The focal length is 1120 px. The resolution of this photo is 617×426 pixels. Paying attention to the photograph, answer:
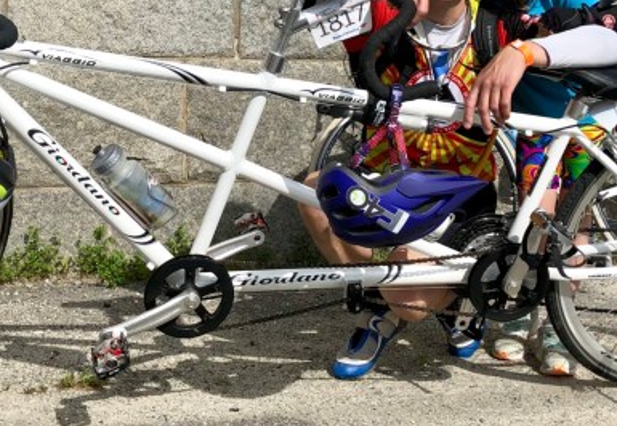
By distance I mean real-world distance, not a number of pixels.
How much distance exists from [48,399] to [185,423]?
0.46 m

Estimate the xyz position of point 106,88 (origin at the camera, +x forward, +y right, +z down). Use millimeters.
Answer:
(4328, -785, -483)

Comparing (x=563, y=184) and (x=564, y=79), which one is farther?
(x=563, y=184)

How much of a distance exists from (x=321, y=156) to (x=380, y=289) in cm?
97

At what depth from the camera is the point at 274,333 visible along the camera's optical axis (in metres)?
4.11

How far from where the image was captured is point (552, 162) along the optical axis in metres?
3.47

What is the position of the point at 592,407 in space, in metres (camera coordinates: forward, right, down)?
(3.61, 0.89, 0.61)

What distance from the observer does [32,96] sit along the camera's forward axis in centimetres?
411

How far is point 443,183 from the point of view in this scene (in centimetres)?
330

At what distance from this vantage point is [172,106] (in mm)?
4423

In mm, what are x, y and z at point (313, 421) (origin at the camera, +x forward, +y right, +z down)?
(3381, 13, 623)

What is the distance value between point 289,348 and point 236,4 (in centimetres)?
137

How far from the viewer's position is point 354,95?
10.6ft

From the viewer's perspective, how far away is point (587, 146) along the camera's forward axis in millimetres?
3452

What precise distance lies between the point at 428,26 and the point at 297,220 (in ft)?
4.32

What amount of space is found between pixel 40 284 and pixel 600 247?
6.97 feet

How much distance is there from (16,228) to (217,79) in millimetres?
1578

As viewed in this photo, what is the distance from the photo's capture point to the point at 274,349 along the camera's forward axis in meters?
3.97

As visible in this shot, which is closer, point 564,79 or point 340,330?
point 564,79

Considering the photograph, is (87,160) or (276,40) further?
(87,160)

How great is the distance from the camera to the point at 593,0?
12.3ft
